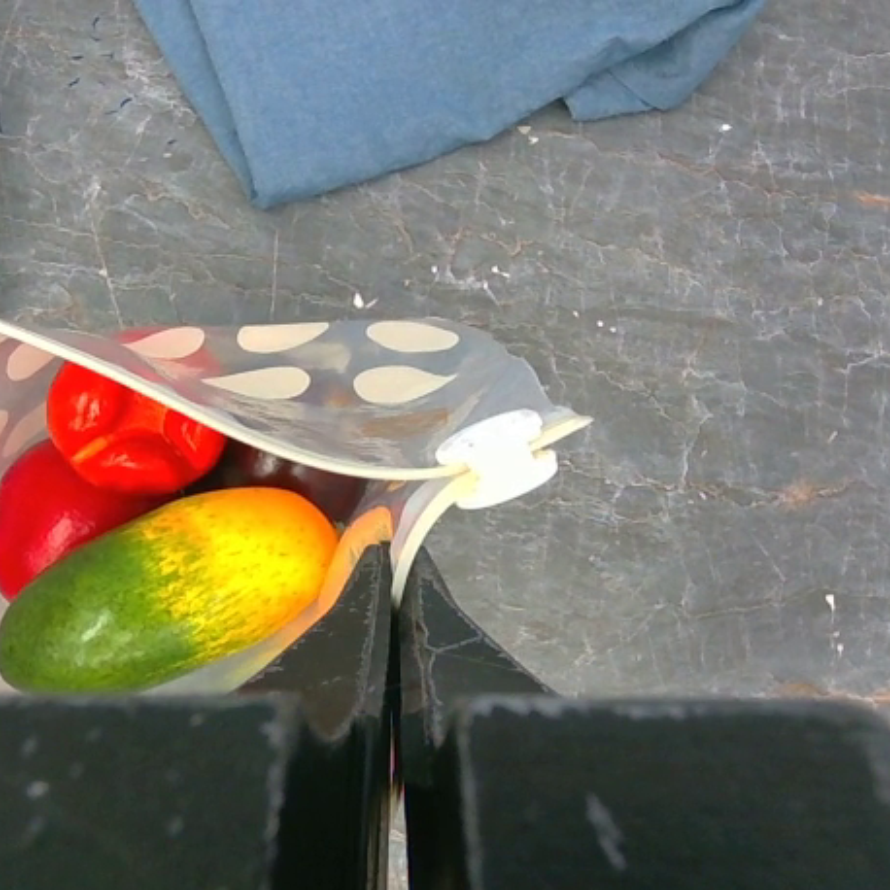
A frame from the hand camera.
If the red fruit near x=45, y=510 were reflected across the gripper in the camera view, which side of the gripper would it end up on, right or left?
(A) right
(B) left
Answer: A
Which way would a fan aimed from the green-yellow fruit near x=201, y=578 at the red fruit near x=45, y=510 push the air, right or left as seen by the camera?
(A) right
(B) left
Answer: B
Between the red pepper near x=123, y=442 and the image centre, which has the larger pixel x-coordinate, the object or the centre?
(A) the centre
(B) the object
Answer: A
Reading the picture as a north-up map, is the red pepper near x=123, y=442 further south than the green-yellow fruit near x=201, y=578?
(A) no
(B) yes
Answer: A
